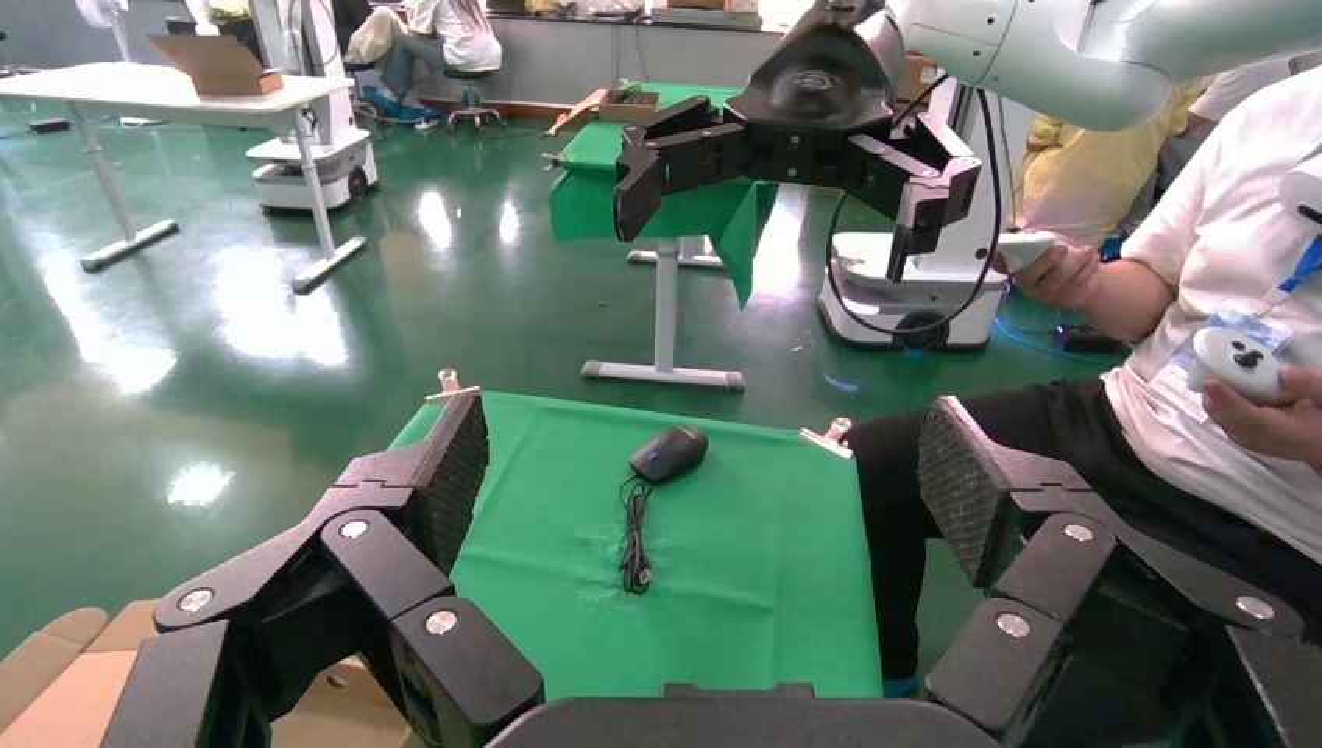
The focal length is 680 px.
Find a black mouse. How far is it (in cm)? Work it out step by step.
Position in the image: (672, 452)
Opposite edges: (643, 477), (700, 431)
Span in pixels = √((700 − 643)² + (477 − 431)²) = 73 px
Real span ≈ 9.5 cm
Distance = focal length × real span ÷ span in pixels = 680 × 9.5 ÷ 73 = 88.5 cm
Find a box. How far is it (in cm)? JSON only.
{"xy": [66, 669], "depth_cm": 59.2}
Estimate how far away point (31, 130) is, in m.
4.370
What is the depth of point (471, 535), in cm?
74.0
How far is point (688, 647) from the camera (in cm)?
63.7
